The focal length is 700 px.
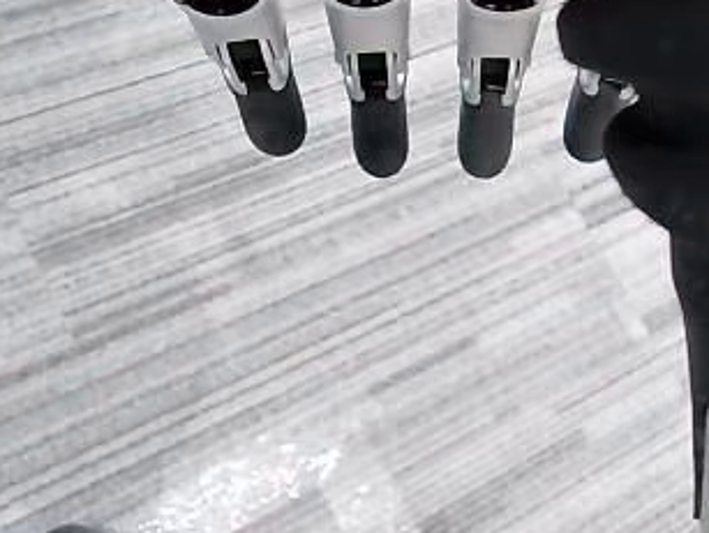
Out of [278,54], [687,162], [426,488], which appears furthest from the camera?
[426,488]

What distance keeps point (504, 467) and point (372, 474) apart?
111mm

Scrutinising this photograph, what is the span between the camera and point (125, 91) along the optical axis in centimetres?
63.1

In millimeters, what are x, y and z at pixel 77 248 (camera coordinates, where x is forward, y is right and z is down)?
(586, -212, -12)

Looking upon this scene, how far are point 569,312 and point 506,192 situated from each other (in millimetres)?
124

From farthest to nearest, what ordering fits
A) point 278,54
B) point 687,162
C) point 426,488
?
point 426,488 → point 278,54 → point 687,162

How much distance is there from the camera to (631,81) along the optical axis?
6.2 cm

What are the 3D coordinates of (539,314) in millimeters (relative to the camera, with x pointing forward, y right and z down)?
(604, 165, 43)

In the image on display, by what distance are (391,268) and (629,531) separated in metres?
0.305

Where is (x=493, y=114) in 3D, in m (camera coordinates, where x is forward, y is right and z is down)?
(0.186, 0.037, -0.040)

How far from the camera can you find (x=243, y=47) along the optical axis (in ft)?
0.517

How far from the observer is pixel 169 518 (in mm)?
527

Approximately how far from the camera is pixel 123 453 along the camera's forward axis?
539mm

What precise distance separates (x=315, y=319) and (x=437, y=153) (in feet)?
0.625

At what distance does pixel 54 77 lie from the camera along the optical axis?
630 millimetres

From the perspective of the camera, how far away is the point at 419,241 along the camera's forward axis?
61.4cm

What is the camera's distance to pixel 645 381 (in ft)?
1.945

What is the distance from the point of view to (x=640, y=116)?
0.065 meters

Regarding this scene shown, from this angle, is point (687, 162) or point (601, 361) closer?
point (687, 162)

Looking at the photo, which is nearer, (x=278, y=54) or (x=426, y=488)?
(x=278, y=54)

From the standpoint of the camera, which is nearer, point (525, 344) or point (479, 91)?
point (479, 91)

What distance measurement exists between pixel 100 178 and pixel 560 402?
422mm

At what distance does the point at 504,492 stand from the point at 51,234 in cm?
41.4
